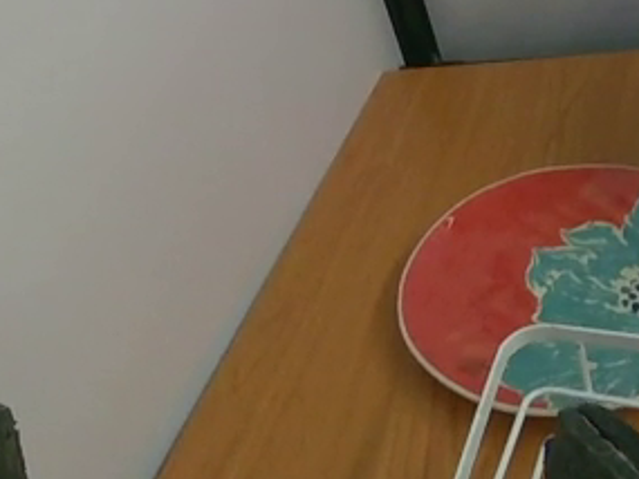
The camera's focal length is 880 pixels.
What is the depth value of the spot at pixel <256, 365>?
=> 25.4 inches.
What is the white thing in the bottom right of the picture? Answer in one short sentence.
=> It is a white frame of thin, bent bars with rounded corners, possibly a wire rack.
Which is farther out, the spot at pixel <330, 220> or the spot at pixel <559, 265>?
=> The spot at pixel <330, 220>.
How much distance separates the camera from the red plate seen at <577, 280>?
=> 23.2 inches.
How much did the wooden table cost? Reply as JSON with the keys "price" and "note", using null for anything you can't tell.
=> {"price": null, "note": "The photo doesn't show what the table cost."}
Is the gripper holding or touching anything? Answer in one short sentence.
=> The gripper doesn't appear to be holding anything, though I can't tell whether its right finger is touching the white frame.
